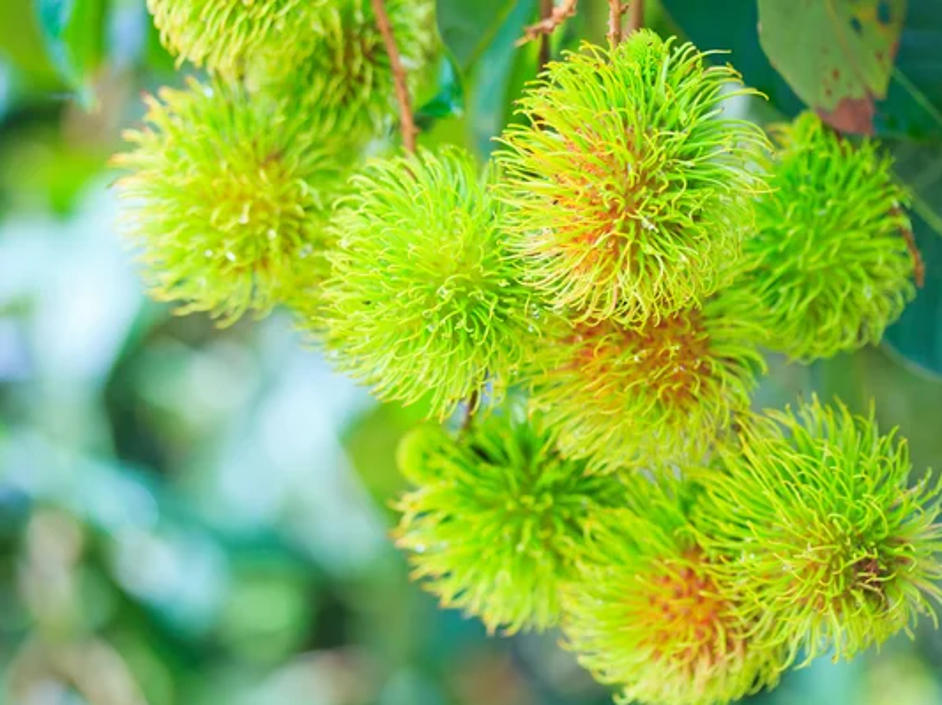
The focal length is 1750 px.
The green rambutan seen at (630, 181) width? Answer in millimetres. 53 millimetres
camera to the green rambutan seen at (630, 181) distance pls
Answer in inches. 14.2 inches
